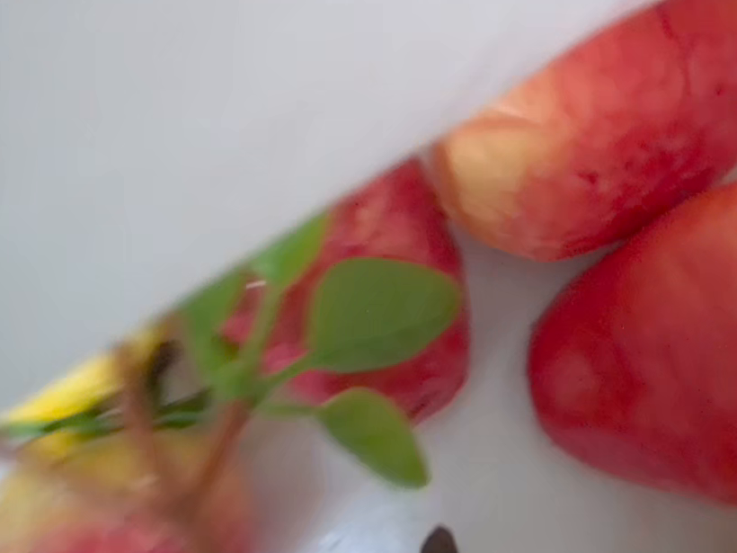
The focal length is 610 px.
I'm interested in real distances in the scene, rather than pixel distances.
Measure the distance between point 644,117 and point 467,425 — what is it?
7.3 cm

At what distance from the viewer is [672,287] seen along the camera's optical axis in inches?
4.02

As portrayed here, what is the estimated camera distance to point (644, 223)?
4.56 inches

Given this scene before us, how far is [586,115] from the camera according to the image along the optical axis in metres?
0.106

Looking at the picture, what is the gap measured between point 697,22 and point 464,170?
0.048m

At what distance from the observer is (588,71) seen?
0.348ft

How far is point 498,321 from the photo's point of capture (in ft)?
0.464

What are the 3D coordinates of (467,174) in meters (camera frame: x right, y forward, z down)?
(0.019, 0.114, -0.018)

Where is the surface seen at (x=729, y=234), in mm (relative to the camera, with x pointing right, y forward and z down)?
(61, 99, -7)

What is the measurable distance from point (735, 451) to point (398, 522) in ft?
0.241

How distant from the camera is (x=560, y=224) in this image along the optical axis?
0.378 ft

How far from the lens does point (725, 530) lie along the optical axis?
0.122 meters

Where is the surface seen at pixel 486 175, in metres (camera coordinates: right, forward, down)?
(0.023, 0.113, -0.018)

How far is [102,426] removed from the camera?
129mm

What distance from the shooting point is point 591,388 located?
0.110 meters
